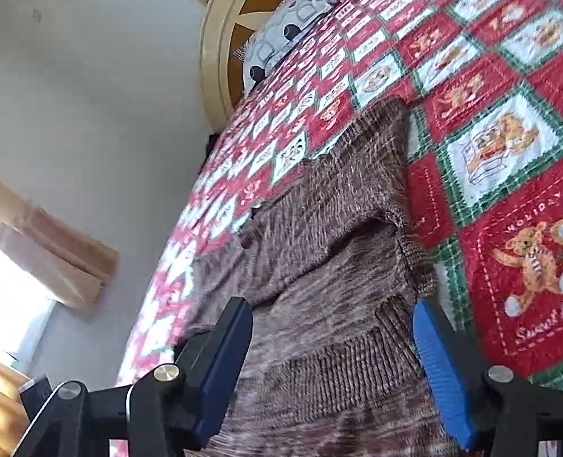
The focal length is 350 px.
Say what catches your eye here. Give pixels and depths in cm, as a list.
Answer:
- sweater [327,277]: 27.1 cm

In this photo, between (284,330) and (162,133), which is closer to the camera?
(284,330)

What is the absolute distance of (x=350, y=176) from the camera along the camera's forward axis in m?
0.32

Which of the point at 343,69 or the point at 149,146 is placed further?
the point at 149,146

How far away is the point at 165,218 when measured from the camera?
211.9 cm

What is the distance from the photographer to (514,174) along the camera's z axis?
0.17 meters

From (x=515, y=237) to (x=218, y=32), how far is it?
192.5cm

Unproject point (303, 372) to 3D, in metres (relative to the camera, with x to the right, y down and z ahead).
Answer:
(0.013, 0.104, 0.237)

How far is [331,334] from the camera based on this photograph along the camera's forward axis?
23.0 centimetres

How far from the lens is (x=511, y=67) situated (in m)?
0.22

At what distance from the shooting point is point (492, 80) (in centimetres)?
23.1

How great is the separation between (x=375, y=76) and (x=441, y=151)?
0.26 meters

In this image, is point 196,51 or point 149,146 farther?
point 149,146

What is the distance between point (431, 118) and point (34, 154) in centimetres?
217.1

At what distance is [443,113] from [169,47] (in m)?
2.02

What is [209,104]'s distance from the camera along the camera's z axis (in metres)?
2.00

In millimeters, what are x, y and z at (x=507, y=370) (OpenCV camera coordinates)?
(53, 36, 67)

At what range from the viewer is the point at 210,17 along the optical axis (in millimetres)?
1615
